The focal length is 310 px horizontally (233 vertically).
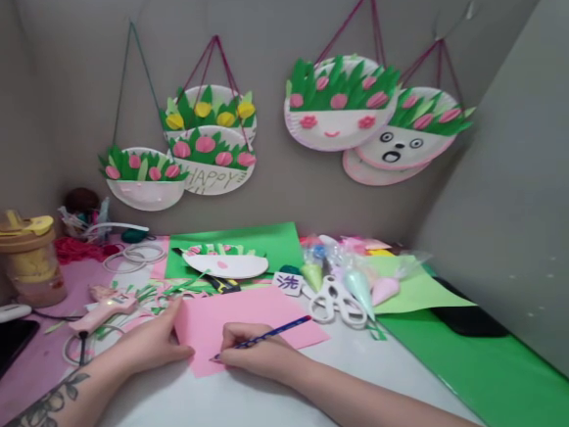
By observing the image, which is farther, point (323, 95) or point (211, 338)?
point (323, 95)

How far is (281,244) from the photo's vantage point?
0.70m

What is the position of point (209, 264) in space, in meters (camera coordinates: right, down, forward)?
(-0.135, 0.124, 0.550)

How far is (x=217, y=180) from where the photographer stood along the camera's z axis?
630 millimetres

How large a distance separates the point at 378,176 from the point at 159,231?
499 millimetres

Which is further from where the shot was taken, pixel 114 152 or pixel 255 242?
pixel 255 242

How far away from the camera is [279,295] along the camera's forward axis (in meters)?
0.53

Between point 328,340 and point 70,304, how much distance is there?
411 millimetres

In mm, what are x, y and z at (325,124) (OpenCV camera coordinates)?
(64, -202, 600)

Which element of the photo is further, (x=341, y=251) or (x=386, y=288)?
(x=341, y=251)

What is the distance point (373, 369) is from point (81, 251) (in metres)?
0.57

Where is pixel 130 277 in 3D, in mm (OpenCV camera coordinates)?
(-281, 157, 515)

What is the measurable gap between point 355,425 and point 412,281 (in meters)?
0.37

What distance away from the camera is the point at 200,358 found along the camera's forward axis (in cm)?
36.5

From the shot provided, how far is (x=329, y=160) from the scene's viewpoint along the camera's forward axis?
0.69m

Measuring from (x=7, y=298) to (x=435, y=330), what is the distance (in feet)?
2.21

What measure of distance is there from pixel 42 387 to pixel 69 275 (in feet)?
0.93

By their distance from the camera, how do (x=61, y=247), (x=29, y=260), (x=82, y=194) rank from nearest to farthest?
(x=29, y=260)
(x=61, y=247)
(x=82, y=194)

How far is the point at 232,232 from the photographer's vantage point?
728 mm

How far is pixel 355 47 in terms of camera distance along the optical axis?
58.5 cm

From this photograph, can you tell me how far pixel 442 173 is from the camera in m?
0.75

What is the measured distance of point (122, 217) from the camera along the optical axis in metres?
0.67

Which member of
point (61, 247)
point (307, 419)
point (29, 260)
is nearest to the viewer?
point (307, 419)
